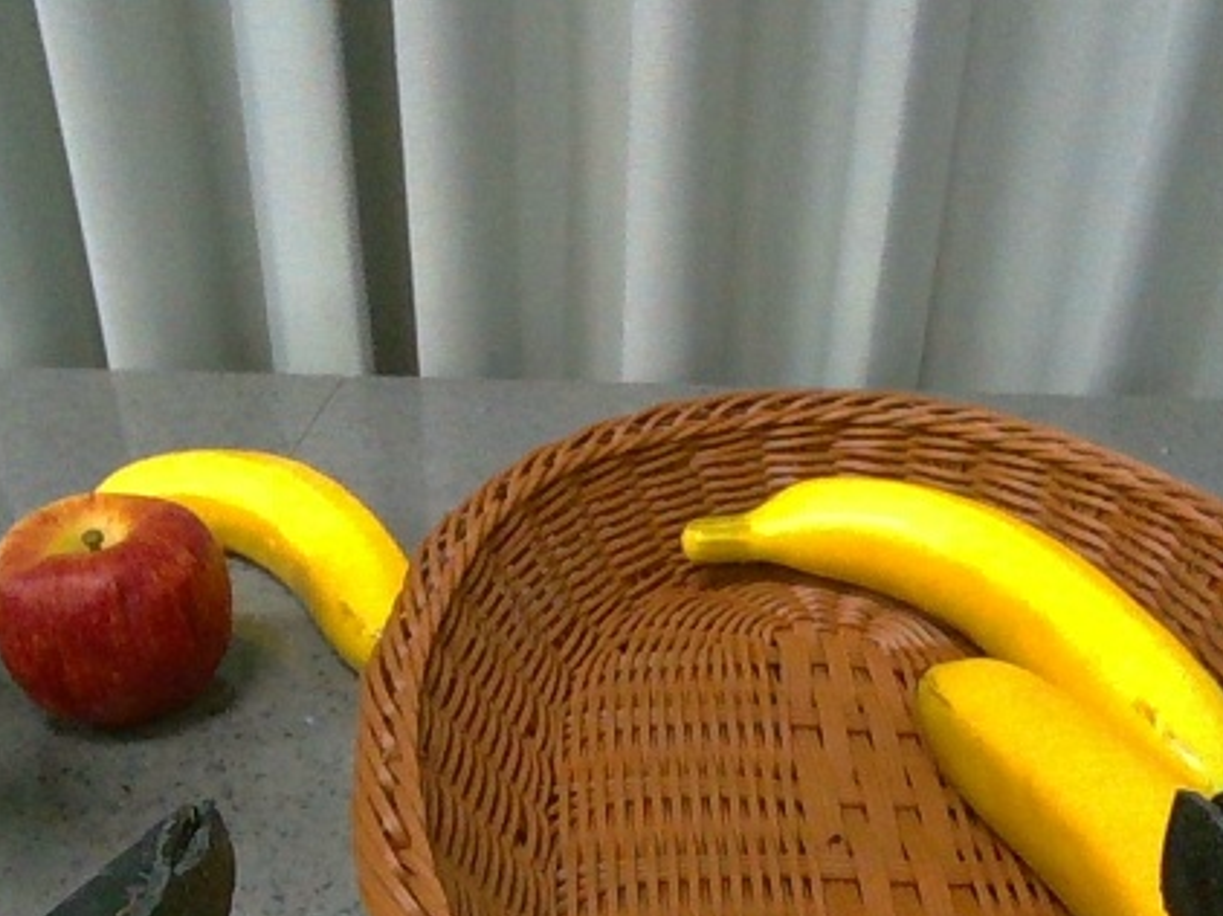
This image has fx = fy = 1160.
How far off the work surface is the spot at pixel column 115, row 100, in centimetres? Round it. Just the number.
14

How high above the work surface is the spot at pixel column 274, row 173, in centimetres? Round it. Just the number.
11

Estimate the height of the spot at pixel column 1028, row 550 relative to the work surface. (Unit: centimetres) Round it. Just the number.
5

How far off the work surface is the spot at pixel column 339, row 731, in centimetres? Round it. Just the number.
0

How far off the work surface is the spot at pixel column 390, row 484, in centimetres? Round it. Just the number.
0

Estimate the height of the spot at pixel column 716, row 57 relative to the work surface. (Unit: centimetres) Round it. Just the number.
16

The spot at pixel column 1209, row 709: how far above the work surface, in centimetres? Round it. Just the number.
5

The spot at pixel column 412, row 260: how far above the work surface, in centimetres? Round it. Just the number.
6

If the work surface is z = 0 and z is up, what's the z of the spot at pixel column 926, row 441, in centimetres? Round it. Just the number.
6

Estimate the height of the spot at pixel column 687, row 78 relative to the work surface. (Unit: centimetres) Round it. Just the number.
16

